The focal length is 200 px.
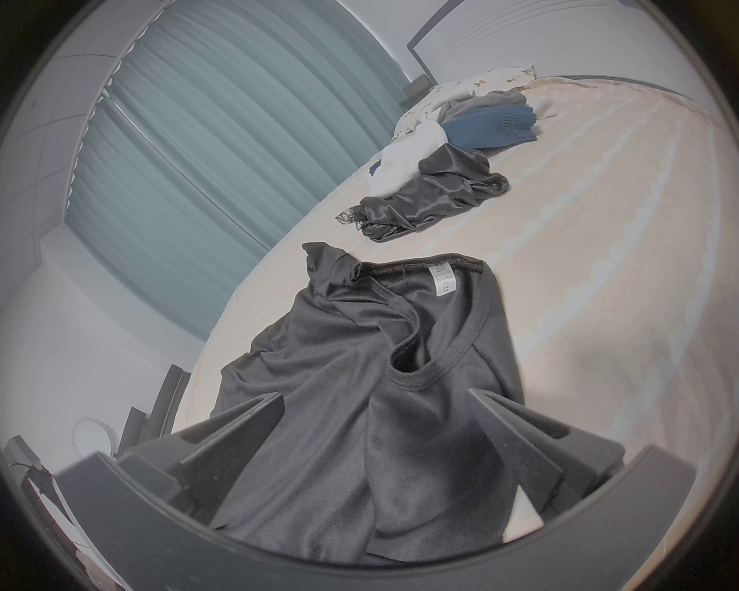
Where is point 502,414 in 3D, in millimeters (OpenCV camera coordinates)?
(52, 46, 61)

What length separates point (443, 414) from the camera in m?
0.11

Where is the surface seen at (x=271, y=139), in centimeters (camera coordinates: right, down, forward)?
(-68.3, -110.0, 109.6)

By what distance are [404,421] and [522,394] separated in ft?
0.25

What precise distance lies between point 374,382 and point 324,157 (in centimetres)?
156.6

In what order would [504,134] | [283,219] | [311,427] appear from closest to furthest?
[311,427]
[504,134]
[283,219]

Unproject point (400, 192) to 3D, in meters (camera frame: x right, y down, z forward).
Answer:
(0.049, -0.157, 0.281)

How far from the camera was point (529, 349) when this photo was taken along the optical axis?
0.10 m

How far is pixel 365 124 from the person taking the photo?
1.16 metres

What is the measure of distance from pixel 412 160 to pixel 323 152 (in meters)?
1.32

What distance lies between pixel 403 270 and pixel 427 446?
15.4cm

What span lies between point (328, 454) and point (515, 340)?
16.9cm

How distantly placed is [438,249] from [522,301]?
0.11 metres

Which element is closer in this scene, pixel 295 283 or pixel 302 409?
pixel 302 409

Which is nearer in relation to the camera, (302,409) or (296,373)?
(302,409)

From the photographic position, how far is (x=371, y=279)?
221 mm

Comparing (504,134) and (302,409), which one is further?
(504,134)

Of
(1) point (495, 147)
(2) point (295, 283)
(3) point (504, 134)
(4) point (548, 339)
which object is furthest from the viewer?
(2) point (295, 283)

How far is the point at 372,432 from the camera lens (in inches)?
4.76

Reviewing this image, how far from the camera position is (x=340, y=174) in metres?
1.35

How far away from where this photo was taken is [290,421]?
0.618ft

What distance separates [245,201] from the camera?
1.32 meters

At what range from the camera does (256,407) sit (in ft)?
0.23
